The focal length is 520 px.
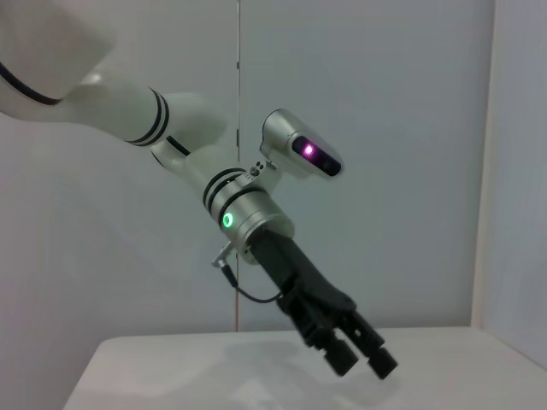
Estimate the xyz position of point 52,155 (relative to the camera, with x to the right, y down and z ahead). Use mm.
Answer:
(-315, -71, 724)

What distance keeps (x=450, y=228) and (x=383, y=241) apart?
0.359ft

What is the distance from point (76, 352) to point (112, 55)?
17.04 inches

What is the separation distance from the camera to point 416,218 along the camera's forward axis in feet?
2.644

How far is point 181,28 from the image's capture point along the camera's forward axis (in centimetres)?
71.4

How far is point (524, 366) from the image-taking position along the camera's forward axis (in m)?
0.705

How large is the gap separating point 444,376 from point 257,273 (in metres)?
0.296

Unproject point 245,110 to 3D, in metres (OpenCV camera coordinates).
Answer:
(-0.048, -0.139, 0.743)

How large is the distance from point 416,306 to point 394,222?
14.4cm

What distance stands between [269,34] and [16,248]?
467 millimetres

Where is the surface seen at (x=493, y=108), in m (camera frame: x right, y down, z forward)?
(0.318, -0.147, 0.775)

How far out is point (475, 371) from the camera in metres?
0.682

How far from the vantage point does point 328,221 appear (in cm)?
78.8

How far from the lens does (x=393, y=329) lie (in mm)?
826

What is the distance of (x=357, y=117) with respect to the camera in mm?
766

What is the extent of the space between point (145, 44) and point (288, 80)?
20.2cm

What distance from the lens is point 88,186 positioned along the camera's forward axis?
2.416ft

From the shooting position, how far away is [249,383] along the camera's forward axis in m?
0.634
